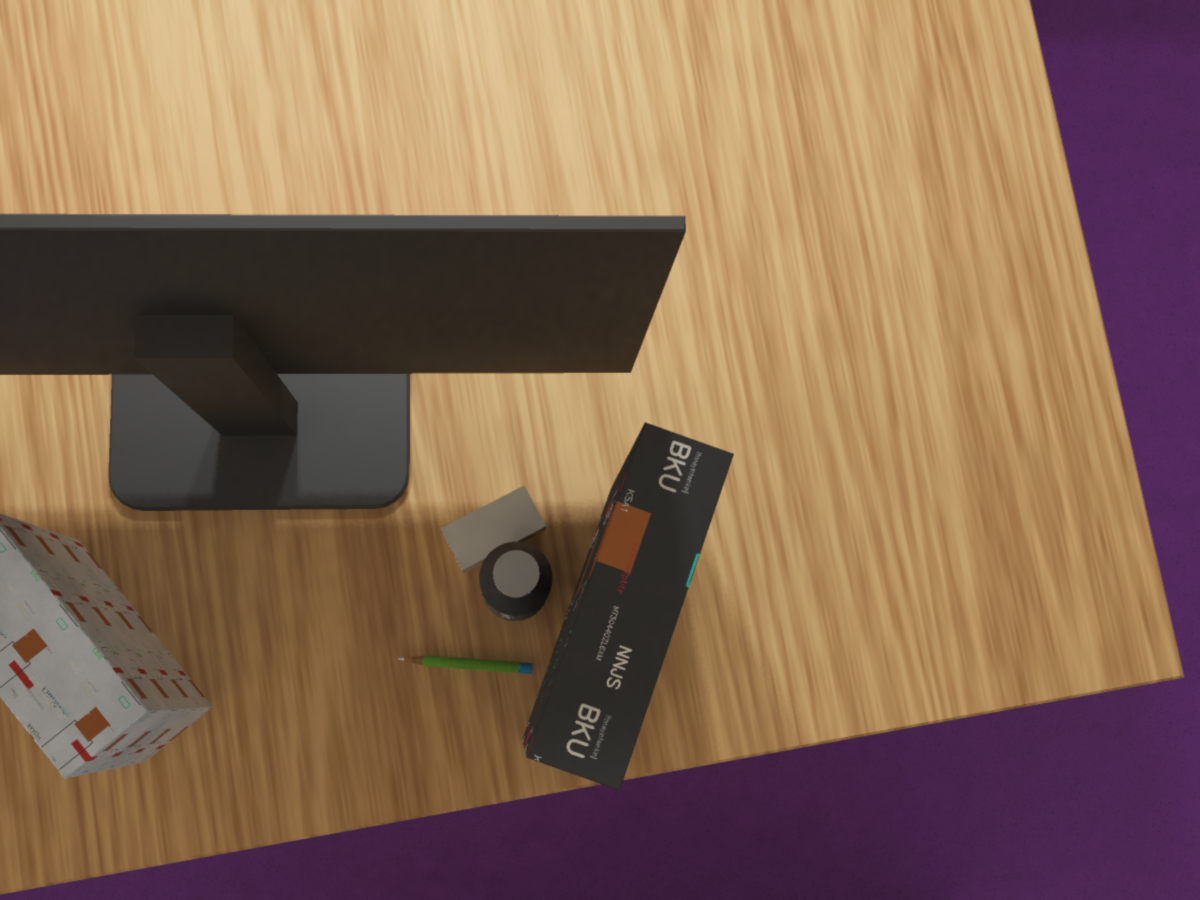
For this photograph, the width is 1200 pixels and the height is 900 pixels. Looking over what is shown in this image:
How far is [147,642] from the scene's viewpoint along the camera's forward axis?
106.4cm

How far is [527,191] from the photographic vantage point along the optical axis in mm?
1181

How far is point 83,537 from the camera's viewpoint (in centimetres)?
112.0

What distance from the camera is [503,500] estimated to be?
3.645ft

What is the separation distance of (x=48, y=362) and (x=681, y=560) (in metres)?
0.446

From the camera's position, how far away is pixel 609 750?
2.721ft

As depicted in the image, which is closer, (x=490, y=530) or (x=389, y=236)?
(x=389, y=236)

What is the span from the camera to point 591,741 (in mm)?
830

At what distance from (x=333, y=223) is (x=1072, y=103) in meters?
1.701

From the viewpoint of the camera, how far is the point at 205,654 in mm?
1112

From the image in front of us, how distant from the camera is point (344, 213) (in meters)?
1.169

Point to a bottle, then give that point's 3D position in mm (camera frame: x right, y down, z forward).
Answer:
[515,580], at (-55, 85, 990)

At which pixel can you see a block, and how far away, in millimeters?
(493, 527), 1107 millimeters

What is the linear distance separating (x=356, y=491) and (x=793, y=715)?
0.364 metres

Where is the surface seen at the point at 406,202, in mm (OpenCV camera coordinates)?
(-149, -191, 1174)

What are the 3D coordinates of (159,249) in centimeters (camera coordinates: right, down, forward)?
(-21.5, -9.8, 74.3)

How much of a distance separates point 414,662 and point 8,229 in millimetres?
501

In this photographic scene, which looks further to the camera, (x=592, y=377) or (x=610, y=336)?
(x=592, y=377)

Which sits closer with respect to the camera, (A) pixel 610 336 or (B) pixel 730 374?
(A) pixel 610 336
